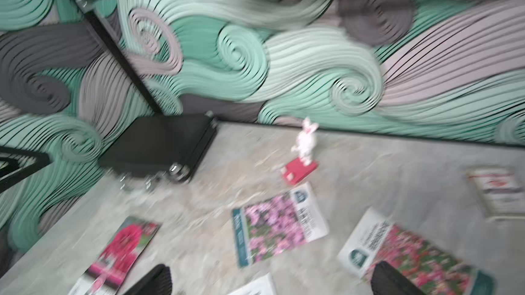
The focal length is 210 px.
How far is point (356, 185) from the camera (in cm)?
41.7
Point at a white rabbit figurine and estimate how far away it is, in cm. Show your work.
Pixel: (305, 139)
Endpoints: (300, 159), (315, 123)
Size in the image = √((315 − 300)² + (159 − 123)²) = 39 px
True size ≈ 8.0 cm
Distance from the camera = focal length × true size / size in the image = 210 × 8.0 / 39 = 43.1 cm
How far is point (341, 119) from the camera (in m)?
0.521
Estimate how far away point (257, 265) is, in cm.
35.9
